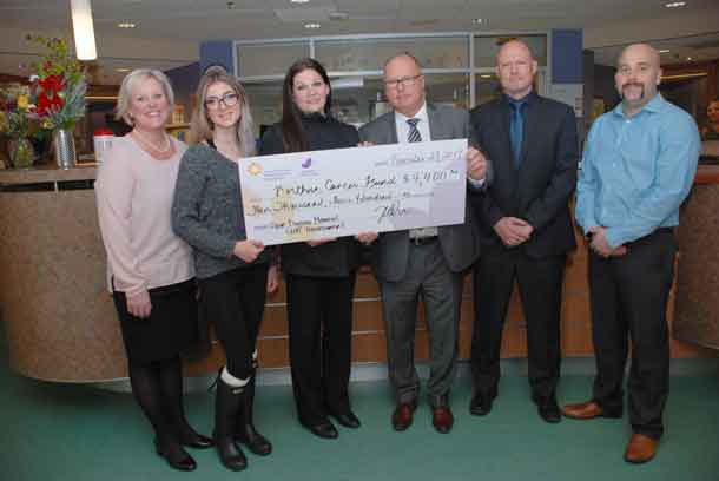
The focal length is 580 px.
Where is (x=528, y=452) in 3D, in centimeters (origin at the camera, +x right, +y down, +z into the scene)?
(72, 90, 250)

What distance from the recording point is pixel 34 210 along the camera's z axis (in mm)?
2766

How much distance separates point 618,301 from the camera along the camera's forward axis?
253 cm

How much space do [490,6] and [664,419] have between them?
735 centimetres

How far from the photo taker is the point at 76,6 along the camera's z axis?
13.5ft

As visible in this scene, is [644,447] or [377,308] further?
[377,308]

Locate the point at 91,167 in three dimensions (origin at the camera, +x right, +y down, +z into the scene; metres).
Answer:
(-1.34, -0.36, 2.93)

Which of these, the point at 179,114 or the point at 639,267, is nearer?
the point at 639,267

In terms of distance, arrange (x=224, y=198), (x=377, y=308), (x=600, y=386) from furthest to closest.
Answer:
(x=377, y=308)
(x=600, y=386)
(x=224, y=198)

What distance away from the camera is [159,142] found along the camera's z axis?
2.29 meters

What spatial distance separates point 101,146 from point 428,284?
189 centimetres

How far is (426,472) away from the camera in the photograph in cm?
238

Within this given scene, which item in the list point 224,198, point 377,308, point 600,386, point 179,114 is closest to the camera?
point 224,198

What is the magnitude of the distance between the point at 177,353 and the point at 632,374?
6.36 ft

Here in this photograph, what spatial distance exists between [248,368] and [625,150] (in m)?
1.75

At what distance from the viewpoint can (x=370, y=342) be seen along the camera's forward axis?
3.28m

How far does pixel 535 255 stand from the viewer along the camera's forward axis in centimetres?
259

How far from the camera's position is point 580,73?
967 cm

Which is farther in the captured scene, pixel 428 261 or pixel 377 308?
pixel 377 308

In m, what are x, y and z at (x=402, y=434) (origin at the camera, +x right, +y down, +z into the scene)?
(0.20, 0.89, 2.69)

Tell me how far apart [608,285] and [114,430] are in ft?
7.94

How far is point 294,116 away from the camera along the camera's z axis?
7.74ft

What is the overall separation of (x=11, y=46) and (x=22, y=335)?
851cm
